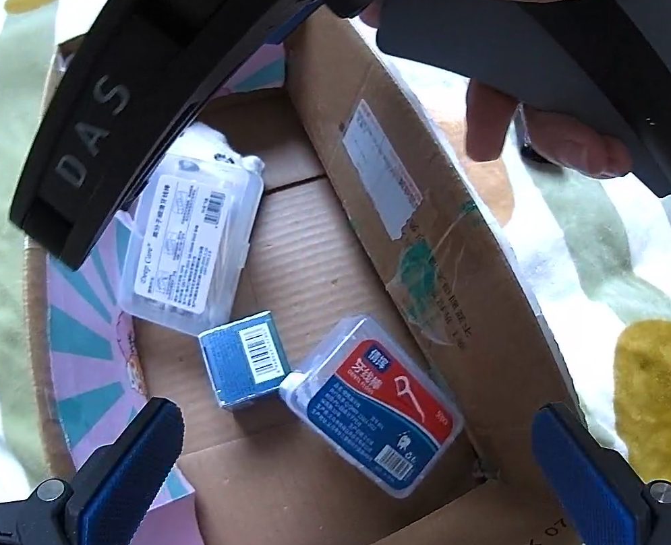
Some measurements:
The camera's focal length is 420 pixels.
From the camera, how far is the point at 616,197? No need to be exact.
293 millimeters

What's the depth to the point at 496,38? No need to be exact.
73 millimeters

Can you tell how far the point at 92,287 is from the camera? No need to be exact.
171 millimeters

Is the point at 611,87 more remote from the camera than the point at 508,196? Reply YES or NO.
NO

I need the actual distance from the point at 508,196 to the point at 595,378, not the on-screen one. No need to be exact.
143 millimeters

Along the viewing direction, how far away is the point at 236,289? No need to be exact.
234 millimeters

